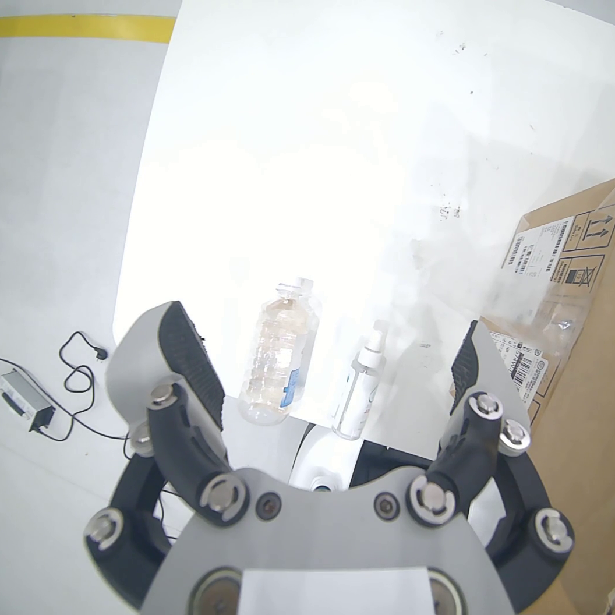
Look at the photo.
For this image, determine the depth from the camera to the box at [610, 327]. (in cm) 14.7 cm
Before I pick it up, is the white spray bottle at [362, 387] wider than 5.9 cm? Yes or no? no
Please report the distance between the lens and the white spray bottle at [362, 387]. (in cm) 33.2 cm
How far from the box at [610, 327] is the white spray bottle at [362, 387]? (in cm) 23.6 cm
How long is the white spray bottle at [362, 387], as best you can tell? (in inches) 6.1 in
